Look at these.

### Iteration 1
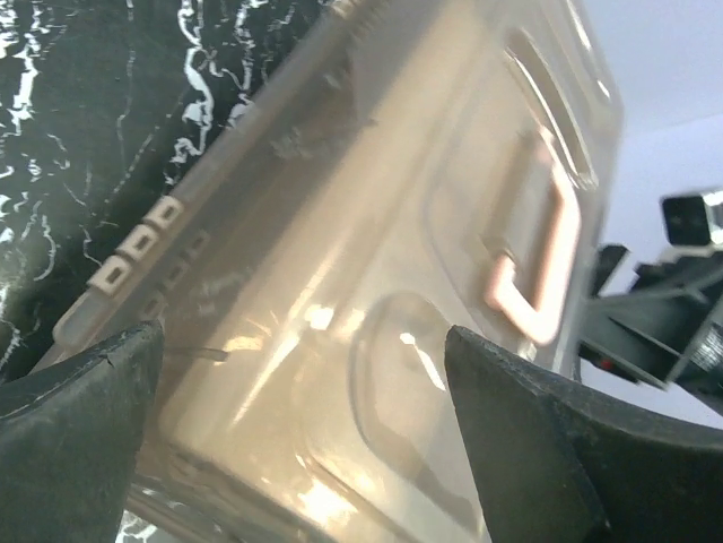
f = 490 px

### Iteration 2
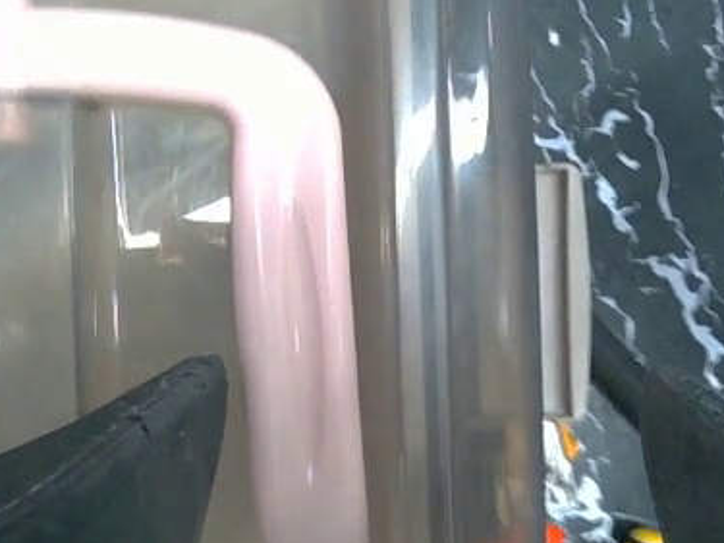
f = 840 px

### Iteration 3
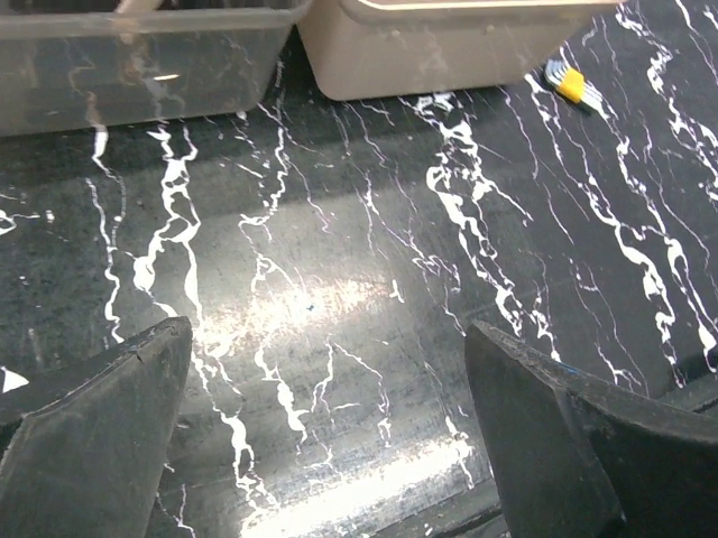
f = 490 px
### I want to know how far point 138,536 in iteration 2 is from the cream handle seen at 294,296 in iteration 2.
1.9 in.

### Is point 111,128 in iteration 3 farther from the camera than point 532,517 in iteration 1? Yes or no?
Yes.

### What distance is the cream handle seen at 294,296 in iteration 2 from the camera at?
5.8 in.

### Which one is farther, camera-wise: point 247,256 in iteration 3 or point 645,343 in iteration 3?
Point 645,343 in iteration 3.

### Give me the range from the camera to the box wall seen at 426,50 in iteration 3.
12.7 in.

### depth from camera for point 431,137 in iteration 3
15.0 in.

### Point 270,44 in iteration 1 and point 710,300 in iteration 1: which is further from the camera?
Point 270,44 in iteration 1.

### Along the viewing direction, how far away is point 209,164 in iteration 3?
12.4 in.

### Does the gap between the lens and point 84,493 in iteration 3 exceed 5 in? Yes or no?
No.

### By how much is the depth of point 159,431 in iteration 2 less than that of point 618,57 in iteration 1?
21.7 in.

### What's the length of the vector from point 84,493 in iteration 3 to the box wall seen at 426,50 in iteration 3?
12.4 in.

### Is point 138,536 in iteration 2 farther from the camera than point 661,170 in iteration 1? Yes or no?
No.

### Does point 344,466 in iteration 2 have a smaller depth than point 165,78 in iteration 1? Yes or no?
Yes.

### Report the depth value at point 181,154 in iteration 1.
13.9 in.

